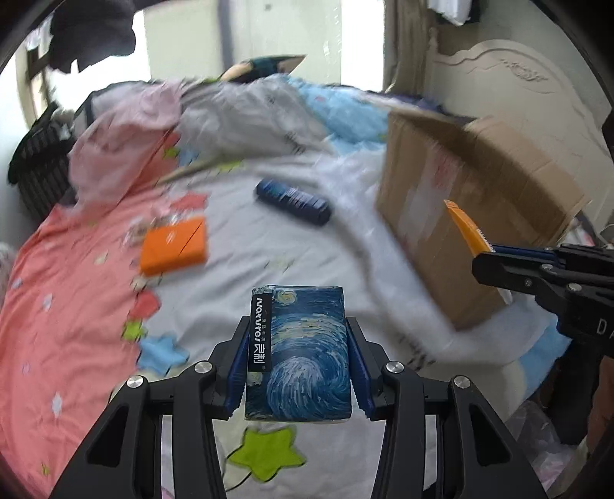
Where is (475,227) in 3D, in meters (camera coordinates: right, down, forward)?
(0.104, -0.021, 0.109)

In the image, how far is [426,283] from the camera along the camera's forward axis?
25.3 cm

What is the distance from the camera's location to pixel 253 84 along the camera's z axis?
1.652 feet

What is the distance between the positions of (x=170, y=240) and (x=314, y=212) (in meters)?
0.204

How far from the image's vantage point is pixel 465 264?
0.188m

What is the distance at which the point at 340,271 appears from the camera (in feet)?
0.898

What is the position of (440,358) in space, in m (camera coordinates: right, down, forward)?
(0.131, 0.088, 0.177)

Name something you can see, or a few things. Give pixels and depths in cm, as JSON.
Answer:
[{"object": "tube", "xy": [464, 227], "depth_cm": 11.1}, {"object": "orange box", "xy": [173, 250], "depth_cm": 28.1}, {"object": "bed", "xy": [238, 246], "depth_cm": 31.3}, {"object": "swirling night-sky painting", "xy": [303, 353], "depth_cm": 9.5}, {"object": "cardboard box", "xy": [480, 215], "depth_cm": 15.7}, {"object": "dark blue bottle", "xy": [294, 202], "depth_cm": 33.7}]

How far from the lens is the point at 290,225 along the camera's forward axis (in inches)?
13.23

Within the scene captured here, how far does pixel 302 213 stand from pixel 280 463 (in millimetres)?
303

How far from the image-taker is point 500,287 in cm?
9.1

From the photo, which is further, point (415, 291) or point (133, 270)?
point (133, 270)

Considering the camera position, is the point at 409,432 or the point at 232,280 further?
the point at 232,280

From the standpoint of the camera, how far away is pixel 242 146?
47.6 cm

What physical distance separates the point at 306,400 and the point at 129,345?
0.791 feet

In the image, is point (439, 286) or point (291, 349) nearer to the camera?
point (291, 349)

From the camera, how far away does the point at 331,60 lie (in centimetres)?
104.9

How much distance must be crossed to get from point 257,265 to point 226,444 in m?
0.205
